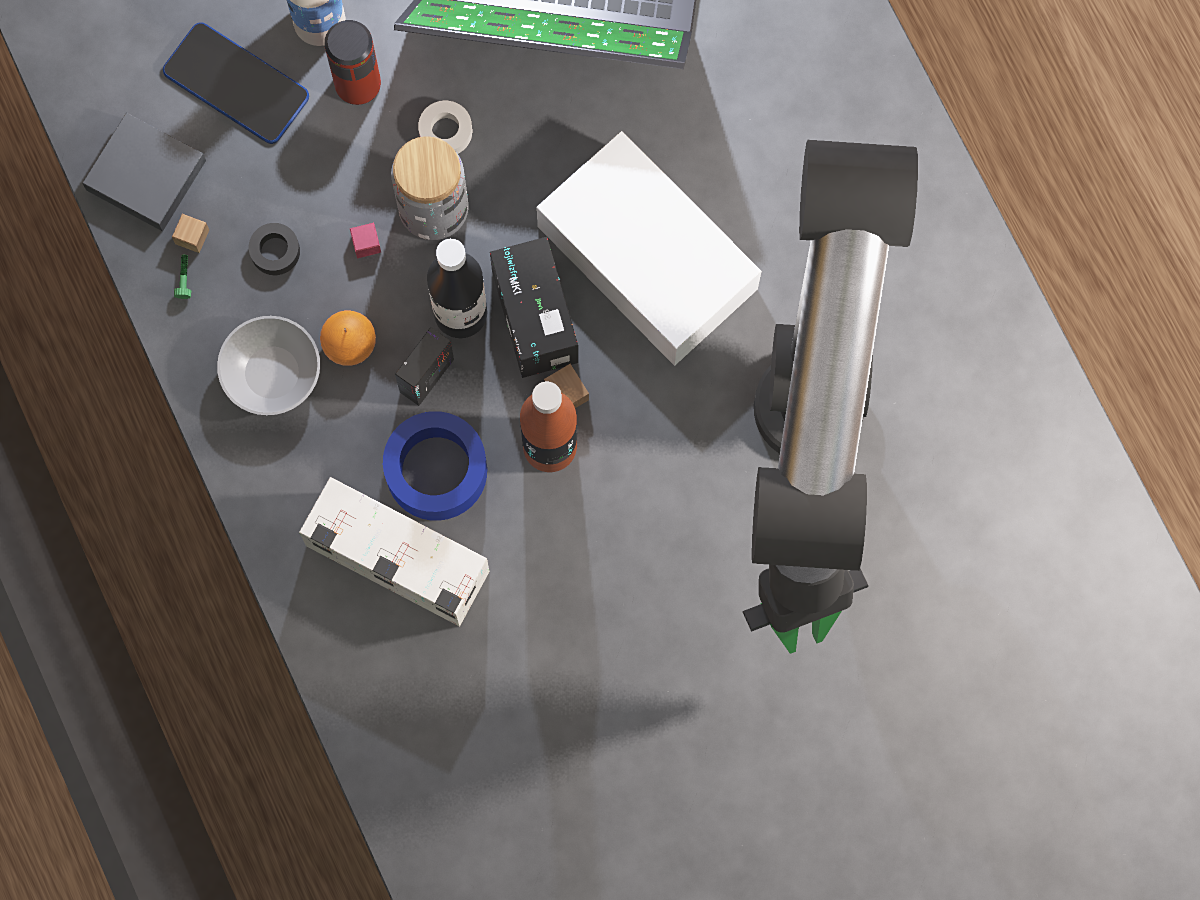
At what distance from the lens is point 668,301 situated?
3049 millimetres

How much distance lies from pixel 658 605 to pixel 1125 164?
1.15m

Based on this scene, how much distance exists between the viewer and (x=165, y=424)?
12.207 ft

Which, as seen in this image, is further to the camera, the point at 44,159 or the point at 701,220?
the point at 44,159

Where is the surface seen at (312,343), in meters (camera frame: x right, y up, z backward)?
(-0.318, 0.118, -3.077)

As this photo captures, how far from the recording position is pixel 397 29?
301.2cm

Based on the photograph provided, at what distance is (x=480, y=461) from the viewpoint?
3.04 m

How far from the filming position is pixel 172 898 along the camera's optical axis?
9.489 ft

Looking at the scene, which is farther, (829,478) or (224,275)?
(224,275)

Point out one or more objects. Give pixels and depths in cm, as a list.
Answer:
- bottle [548, 428]: 292.1 cm
- bolt [183, 280]: 311.5 cm

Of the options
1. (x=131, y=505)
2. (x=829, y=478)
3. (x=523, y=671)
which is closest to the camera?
(x=829, y=478)

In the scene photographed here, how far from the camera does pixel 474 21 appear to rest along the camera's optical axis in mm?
3075

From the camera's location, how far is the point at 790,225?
10.323 ft

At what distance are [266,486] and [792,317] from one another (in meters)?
0.62

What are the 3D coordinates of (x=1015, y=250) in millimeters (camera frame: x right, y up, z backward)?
(469, 225, -3141)

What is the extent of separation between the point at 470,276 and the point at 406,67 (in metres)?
0.35

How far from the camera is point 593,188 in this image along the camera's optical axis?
121.17 inches

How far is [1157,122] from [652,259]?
3.500 feet
